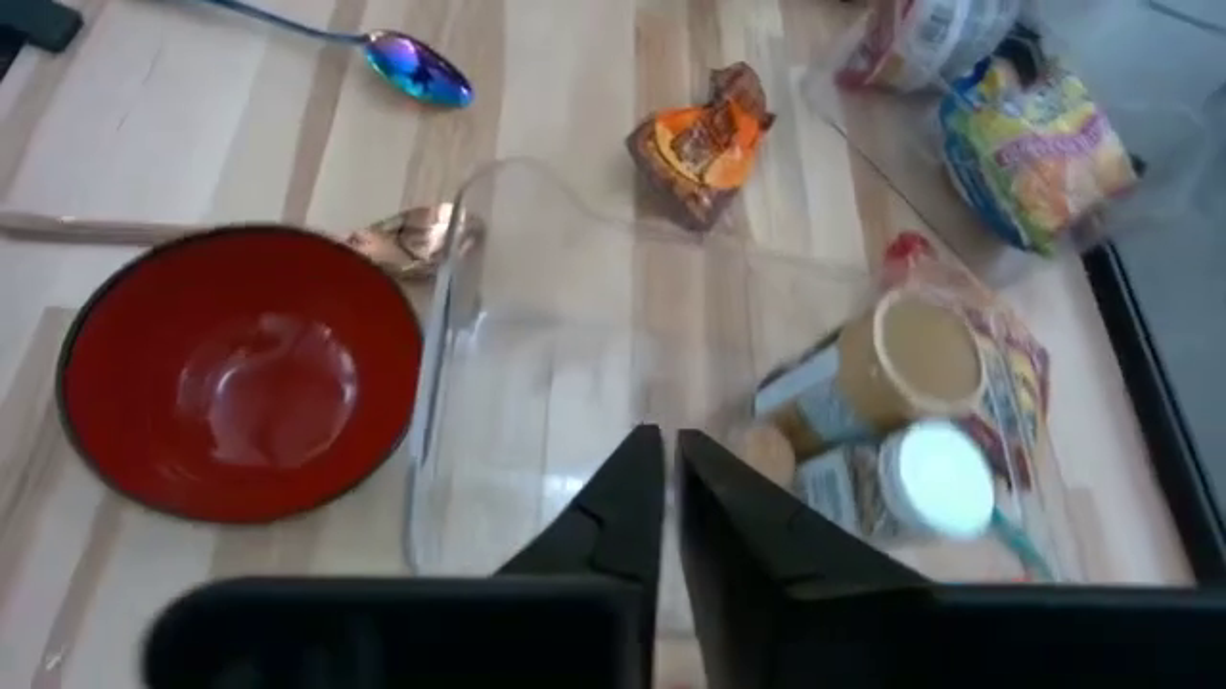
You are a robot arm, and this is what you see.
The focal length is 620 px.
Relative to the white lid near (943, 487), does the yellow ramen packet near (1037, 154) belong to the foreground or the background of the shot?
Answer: The background
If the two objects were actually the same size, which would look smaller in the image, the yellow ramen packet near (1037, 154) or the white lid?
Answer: The yellow ramen packet
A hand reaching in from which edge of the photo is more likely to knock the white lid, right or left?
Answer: Right
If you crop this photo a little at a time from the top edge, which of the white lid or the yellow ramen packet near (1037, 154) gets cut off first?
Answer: The yellow ramen packet
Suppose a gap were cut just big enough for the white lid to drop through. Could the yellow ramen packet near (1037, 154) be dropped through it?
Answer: No
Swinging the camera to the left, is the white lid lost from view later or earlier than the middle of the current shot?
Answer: Earlier
